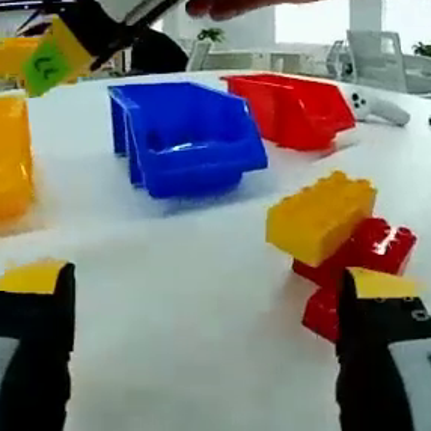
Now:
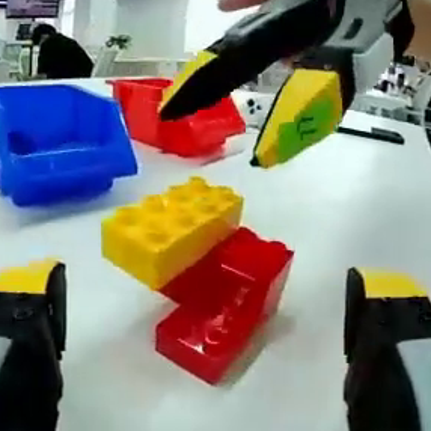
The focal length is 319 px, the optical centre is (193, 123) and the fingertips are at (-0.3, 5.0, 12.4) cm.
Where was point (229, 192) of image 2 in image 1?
[366, 184]
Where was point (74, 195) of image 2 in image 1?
[209, 188]
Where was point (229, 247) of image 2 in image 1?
[364, 234]
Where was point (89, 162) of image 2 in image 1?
[223, 156]
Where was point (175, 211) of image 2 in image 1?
[327, 201]
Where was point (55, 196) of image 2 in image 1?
[192, 189]
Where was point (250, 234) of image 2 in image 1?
[382, 222]
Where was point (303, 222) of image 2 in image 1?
[413, 214]
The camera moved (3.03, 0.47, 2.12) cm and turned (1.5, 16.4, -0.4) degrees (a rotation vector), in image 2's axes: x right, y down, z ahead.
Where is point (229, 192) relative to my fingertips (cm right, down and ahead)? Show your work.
Match in image 1: (366, 184)
Lens distortion: too large to triangulate
Estimated depth ~ 15.3 cm
Right of the camera = (x - centre x) * depth / focal length = (229 - 193) * 15.3 / 319 = 1.7 cm
Down from the camera = (y - centre y) * depth / focal length = (192 - 123) * 15.3 / 319 = 3.3 cm
Offset = (right, down, depth) - fingertips = (1.7, 3.3, 15.3) - (-0.3, 5.0, 12.4) = (2.0, -1.7, 2.9) cm
Between the fingers? no
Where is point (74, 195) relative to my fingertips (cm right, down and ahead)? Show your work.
Match in image 1: (209, 188)
Lens distortion: too large to triangulate
Estimated depth ~ 24.3 cm
Right of the camera ~ -9.7 cm
Down from the camera ~ 5.8 cm
Offset = (right, down, depth) - fingertips = (-9.7, 5.8, 24.3) - (-0.3, 5.0, 12.4) = (-9.4, 0.8, 11.9) cm
Between the fingers? no
